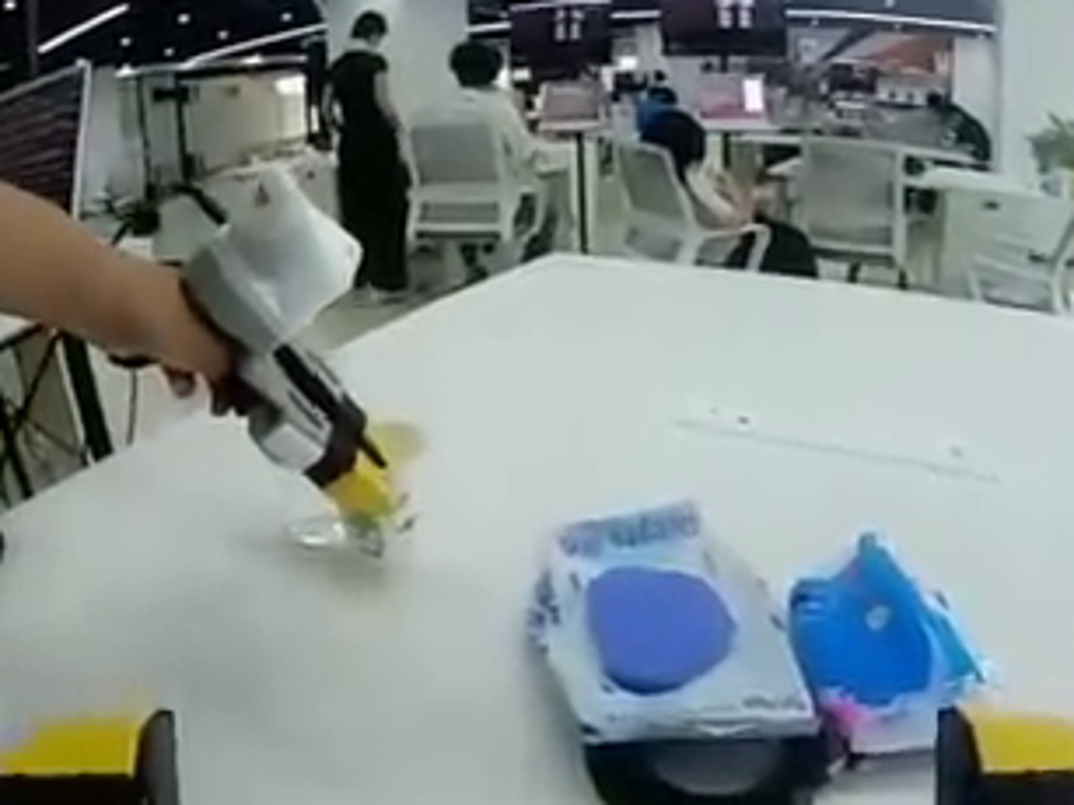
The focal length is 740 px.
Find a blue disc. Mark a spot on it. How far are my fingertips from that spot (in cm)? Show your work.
Where the fingertips would meet: at (614, 701), depth ~ 12.8 cm
Blue disc: at (659, 624), depth ~ 37.6 cm
Forward = object depth - fingertip depth = 37.6 - 12.8 = 24.8 cm
Right of the fingertips ~ 4.5 cm
Down from the fingertips ~ 6.4 cm
Straight-line distance = sqrt(forward**2 + right**2 + down**2) = sqrt(24.8**2 + 4.5**2 + 6.4**2) = 26.0 cm
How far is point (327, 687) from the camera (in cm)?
36.3
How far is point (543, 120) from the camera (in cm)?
378.2
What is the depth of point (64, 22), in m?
4.66
